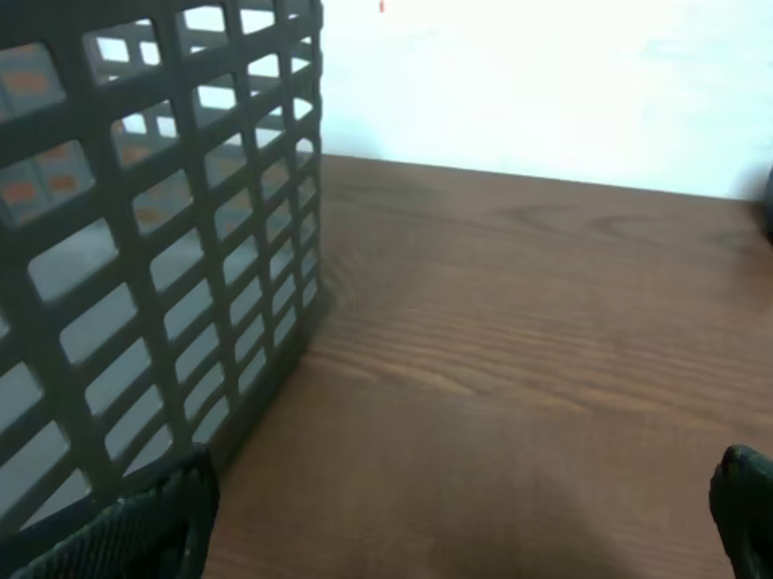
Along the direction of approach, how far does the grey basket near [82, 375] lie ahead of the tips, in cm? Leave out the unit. 4.8
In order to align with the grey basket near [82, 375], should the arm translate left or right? left
